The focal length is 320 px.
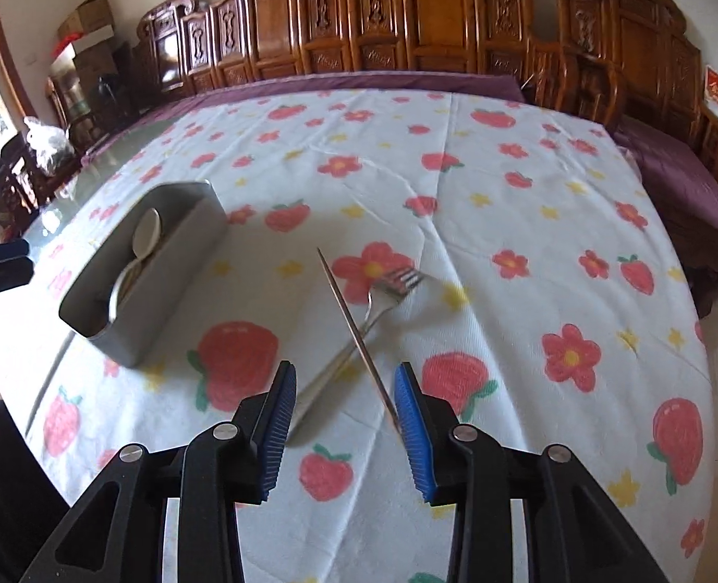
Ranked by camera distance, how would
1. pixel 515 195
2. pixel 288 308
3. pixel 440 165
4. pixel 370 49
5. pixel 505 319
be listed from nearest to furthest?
pixel 505 319, pixel 288 308, pixel 515 195, pixel 440 165, pixel 370 49

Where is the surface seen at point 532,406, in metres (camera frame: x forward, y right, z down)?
(0.188, 0.120, 0.078)

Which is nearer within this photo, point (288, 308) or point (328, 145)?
point (288, 308)

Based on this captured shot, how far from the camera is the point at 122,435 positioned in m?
0.199

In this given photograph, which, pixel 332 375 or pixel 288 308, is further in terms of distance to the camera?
pixel 288 308

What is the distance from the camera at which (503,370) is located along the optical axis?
0.682 ft

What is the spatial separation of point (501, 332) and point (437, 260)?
85mm

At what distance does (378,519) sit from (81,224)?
2.185ft

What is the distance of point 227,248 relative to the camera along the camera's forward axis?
31.8cm

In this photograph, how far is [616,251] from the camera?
0.258 meters

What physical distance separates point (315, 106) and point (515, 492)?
0.645 metres

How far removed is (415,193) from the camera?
336 mm

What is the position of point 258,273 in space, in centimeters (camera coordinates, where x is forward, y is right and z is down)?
(29.0, -9.3, -1.7)

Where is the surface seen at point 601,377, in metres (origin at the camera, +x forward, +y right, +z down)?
(0.189, 0.187, 0.066)

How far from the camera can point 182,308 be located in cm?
27.6

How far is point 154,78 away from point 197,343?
196.5 cm

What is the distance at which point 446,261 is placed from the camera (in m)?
0.273

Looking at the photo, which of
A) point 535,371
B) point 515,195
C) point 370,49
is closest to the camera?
point 535,371

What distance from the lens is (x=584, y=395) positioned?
18.5 cm

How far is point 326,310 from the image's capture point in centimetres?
25.6

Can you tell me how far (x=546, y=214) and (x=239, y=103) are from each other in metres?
0.718

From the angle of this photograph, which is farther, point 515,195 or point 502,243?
point 515,195

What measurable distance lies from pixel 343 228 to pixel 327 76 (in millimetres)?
1078
